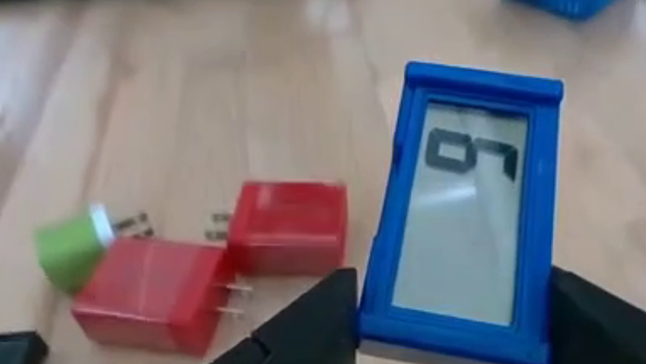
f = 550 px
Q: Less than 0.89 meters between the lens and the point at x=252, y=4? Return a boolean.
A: True
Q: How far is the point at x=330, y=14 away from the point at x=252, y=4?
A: The distance of the point at x=330, y=14 from the point at x=252, y=4 is about 0.077 meters.
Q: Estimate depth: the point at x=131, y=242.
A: From the viewpoint of this photo, the point at x=131, y=242 is 0.275 meters away.
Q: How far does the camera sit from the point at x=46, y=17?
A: Looking through the camera, the point at x=46, y=17 is about 0.522 meters away.
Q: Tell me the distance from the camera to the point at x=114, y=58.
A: The point at x=114, y=58 lies at roughly 0.461 meters from the camera.
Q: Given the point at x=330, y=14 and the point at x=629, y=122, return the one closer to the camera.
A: Checking the point at x=330, y=14 against the point at x=629, y=122, the one with less depth is the point at x=629, y=122.
